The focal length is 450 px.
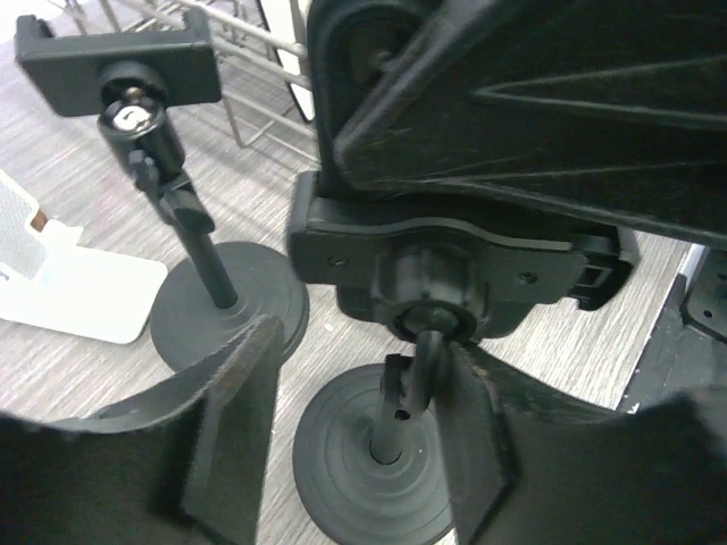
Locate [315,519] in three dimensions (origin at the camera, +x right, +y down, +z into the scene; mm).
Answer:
(-27, 135, 245)

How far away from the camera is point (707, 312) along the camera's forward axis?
0.327m

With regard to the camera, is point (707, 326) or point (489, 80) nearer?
point (489, 80)

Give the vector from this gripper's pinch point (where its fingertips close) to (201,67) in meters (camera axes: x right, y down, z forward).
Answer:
(-0.066, -0.107, 0.039)

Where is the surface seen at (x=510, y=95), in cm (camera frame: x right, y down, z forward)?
(2.3, -2.9, 7.1)

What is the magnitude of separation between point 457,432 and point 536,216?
0.057 m

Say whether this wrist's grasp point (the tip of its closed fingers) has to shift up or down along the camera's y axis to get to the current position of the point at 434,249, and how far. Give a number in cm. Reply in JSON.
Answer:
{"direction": "up", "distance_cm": 2.5}

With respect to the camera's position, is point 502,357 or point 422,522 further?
point 502,357

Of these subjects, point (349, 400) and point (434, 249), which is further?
point (349, 400)

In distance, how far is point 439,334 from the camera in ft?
0.395

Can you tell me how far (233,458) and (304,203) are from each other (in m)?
0.064

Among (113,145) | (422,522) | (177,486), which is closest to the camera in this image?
(177,486)

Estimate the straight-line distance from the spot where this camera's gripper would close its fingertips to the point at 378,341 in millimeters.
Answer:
170

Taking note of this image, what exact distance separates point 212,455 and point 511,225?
0.086 metres

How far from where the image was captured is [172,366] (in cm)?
29.4

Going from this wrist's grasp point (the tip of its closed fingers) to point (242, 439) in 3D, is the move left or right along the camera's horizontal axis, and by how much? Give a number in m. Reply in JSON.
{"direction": "left", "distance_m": 0.024}

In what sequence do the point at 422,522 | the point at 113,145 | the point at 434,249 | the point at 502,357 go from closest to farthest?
the point at 434,249 < the point at 113,145 < the point at 422,522 < the point at 502,357

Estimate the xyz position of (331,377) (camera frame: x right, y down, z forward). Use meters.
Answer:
(-0.023, 0.069, 0.302)

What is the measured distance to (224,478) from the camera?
87mm

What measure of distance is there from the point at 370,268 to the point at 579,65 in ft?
0.243

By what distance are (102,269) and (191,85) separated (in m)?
0.200

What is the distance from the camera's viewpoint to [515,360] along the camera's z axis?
12.21 inches

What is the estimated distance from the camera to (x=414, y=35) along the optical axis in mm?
74

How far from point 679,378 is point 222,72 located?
0.495 m

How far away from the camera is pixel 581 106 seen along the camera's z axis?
6.7cm

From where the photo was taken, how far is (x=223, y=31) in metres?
0.491

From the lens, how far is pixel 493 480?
79mm
